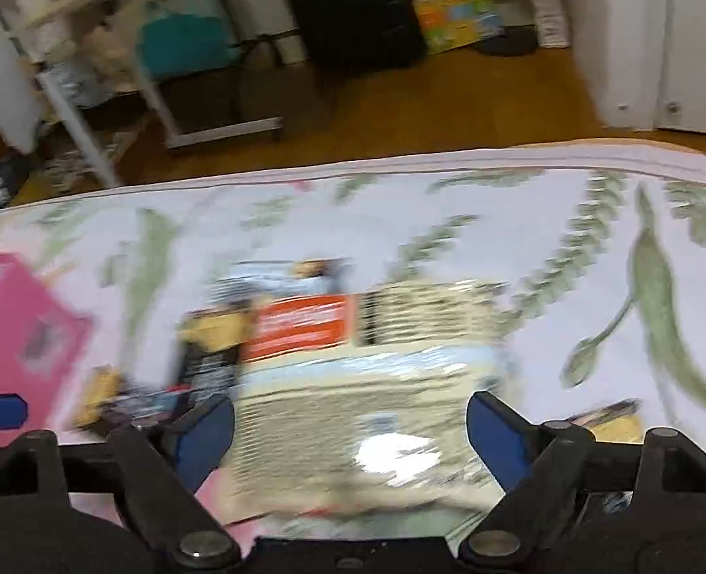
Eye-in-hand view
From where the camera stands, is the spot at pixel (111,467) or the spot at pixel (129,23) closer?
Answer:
Between the spot at pixel (111,467) and the spot at pixel (129,23), the one more in the foreground is the spot at pixel (111,467).
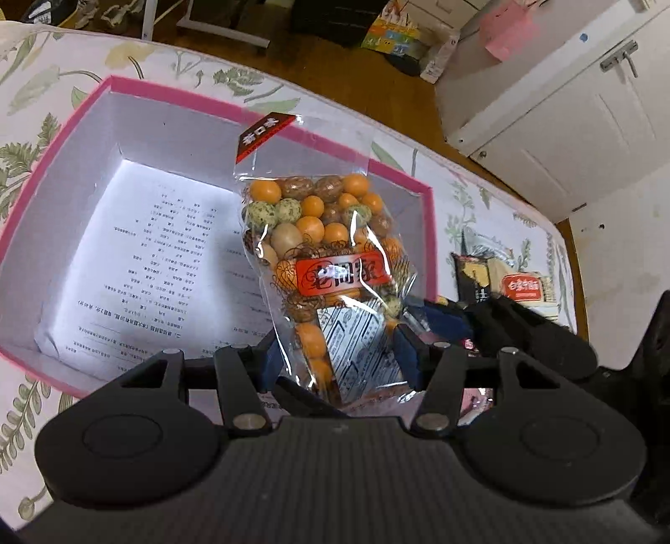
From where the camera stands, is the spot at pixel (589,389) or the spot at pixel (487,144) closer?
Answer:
Between the spot at pixel (589,389) and the spot at pixel (487,144), the one more in the foreground is the spot at pixel (589,389).
